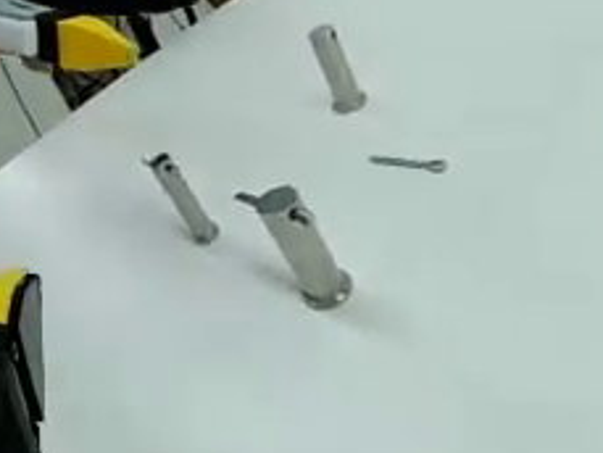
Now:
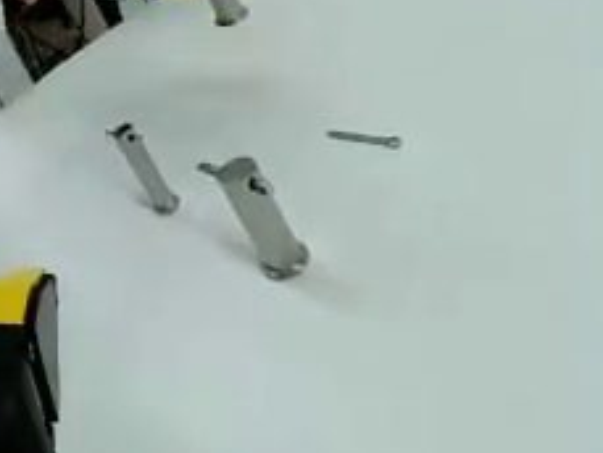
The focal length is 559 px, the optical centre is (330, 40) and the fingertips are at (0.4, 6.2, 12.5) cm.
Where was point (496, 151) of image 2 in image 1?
[542, 170]
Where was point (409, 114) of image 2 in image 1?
[451, 134]
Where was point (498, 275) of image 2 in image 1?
[548, 299]
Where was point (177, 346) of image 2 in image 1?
[214, 379]
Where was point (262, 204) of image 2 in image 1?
[303, 233]
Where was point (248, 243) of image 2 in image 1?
[289, 273]
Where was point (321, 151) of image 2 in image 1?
[364, 176]
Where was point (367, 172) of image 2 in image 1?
[410, 196]
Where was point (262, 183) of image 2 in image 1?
[303, 212]
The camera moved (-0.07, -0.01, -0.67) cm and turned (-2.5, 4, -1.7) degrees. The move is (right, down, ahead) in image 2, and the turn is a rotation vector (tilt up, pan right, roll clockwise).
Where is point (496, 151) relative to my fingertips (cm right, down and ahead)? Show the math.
Same point in image 1: (542, 170)
Lens distortion: too large to triangulate
Depth by eye ≈ 29.6 cm
Right of the camera ≈ 9.2 cm
Down from the camera ≈ 6.2 cm
From the fingertips = (right, down, depth) - fingertips = (9.2, 6.2, 29.6) - (0.4, 6.2, 12.5) = (8.8, 0.0, 17.1) cm
Between the fingers? no
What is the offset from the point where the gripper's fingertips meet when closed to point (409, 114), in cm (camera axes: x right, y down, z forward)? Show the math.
Same point in image 1: (451, 134)
Lens distortion: small
Without the rotation = (451, 134) rotated by (2.5, -4, 1.7) degrees = (408, 111)
Disparity in y = 111 - 114 = -3 px, too small to triangulate
Depth by eye ≈ 35.3 cm
Right of the camera = (x - centre x) × depth / focal length = (409 - 330) × 35.3 / 559 = 5.0 cm
Down from the camera = (y - centre y) × depth / focal length = (114 - 40) × 35.3 / 559 = 4.7 cm
From the fingertips = (right, down, depth) - fingertips = (5.0, 4.7, 35.3) - (0.4, 6.2, 12.5) = (4.6, -1.5, 22.8) cm
Between the fingers? no
